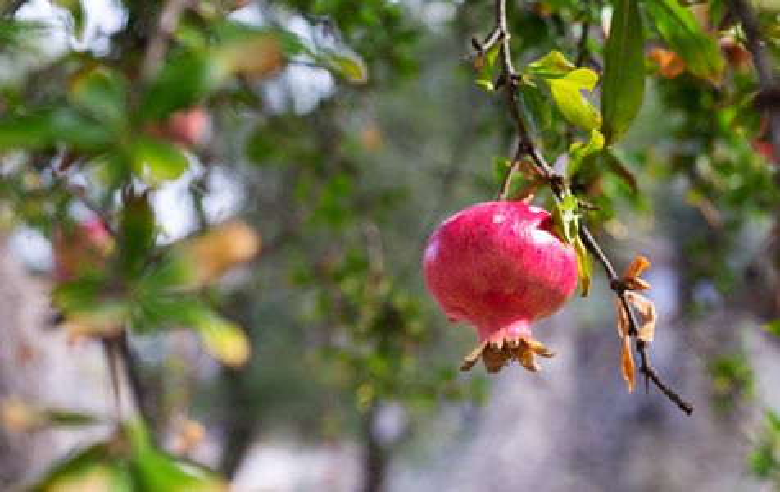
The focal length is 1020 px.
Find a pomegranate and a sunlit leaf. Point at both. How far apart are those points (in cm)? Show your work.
Pomegranate: at (500, 277), depth ≈ 54.7 cm
Sunlit leaf: at (626, 346), depth ≈ 53.4 cm
Difference in the image plane ≈ 7.4 cm
Depth difference = 54.7 - 53.4 = 1.3 cm
Distance = sqrt(difference in the image plane^2 + depth difference^2) = sqrt(7.4^2 + 1.3^2) = 7.5 cm
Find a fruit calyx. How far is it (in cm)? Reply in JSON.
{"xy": [508, 353], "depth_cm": 58.0}
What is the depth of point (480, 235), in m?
0.545
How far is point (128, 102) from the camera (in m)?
0.428
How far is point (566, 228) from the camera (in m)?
0.535
